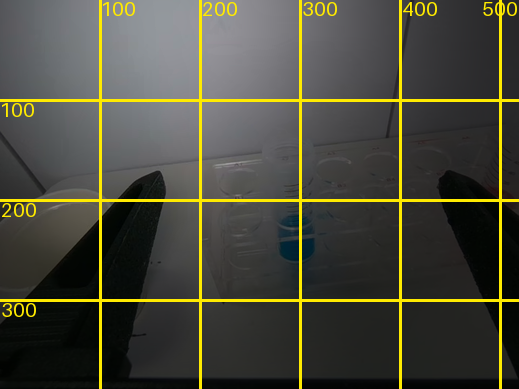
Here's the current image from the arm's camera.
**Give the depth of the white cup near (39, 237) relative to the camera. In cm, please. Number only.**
25.0

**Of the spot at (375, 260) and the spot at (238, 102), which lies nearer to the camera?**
spot at (375, 260)

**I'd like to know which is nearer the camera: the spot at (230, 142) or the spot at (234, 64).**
spot at (234, 64)

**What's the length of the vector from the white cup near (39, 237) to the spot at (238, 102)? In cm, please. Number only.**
21.2

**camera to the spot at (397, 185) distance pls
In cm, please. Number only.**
32.5

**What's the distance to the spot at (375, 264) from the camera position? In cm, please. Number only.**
29.6

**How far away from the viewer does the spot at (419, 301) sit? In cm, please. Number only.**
27.0

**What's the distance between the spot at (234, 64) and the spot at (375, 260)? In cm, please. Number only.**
22.0

